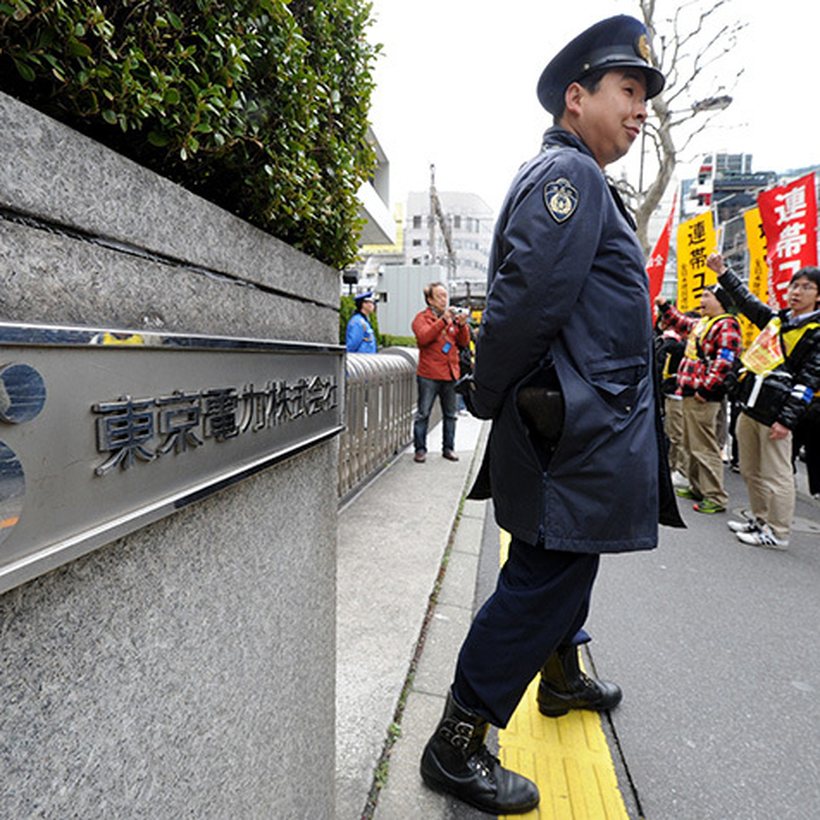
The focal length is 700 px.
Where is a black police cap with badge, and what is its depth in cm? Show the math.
Position in the image: (600, 57)
Opposite edges: (538, 83), (648, 40)
Size in the image = √((648 - 538)² + (83 - 40)²) = 118 px
Real size ≈ 27.6 cm
Depth = focal length × real size / size in the image = 700 × 27.6 / 118 = 163.7 cm
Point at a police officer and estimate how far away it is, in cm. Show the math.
Position in the image: (559, 409)
Opposite edges: (510, 808), (621, 16)
Size in the image = √((621 - 510)² + (808 - 16)²) = 800 px
Real size ≈ 170.6 cm
Depth = focal length × real size / size in the image = 700 × 170.6 / 800 = 149.3 cm
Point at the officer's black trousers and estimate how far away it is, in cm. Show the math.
Position in the image: (522, 627)
Opposite edges: (469, 710), (569, 553)
Size in the image = √((569 - 469)² + (710 - 553)²) = 186 px
Real size ≈ 40.5 cm
Depth = focal length × real size / size in the image = 700 × 40.5 / 186 = 152.4 cm
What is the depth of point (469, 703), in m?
1.556
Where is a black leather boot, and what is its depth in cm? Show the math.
Position in the image: (472, 765)
Opposite edges: (436, 729), (519, 813)
Size in the image = √((519 - 436)² + (813 - 729)²) = 118 px
Real size ≈ 26.5 cm
Depth = focal length × real size / size in the image = 700 × 26.5 / 118 = 157.2 cm
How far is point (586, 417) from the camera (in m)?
1.402
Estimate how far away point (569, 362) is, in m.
1.447
